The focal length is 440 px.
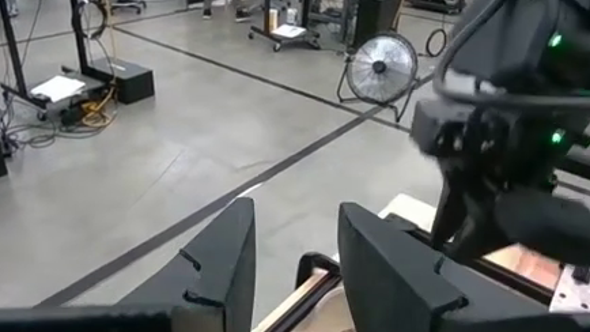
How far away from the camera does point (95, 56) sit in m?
3.59

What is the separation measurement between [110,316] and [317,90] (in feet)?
12.01

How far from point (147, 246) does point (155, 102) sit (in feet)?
5.23

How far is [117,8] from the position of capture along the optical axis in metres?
5.38

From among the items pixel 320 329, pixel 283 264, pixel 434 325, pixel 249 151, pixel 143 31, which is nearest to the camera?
pixel 434 325

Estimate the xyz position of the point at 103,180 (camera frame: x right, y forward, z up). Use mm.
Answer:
(-1058, 2362, -79)

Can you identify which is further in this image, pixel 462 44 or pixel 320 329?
pixel 320 329

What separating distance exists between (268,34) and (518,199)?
14.546 feet

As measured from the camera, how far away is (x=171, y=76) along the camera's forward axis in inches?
145.42

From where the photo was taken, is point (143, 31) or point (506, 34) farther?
point (143, 31)

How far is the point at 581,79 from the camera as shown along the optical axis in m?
0.29

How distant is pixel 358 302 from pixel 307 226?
2.07 meters

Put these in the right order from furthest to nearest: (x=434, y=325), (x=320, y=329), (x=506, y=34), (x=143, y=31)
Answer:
1. (x=143, y=31)
2. (x=320, y=329)
3. (x=506, y=34)
4. (x=434, y=325)

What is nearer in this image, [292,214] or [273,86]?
[292,214]

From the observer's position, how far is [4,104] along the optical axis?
293.2cm

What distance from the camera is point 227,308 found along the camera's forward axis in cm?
6.3

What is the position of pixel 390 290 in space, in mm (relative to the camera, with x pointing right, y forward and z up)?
(16, 78, -21)

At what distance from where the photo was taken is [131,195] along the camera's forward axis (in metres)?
2.26

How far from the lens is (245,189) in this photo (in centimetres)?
237.8

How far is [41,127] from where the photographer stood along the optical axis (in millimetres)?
2797

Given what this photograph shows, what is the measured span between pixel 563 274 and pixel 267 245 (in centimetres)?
136.5

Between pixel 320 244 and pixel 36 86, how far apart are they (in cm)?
247.1

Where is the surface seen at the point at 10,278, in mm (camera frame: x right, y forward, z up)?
(-1167, 1730, -460)
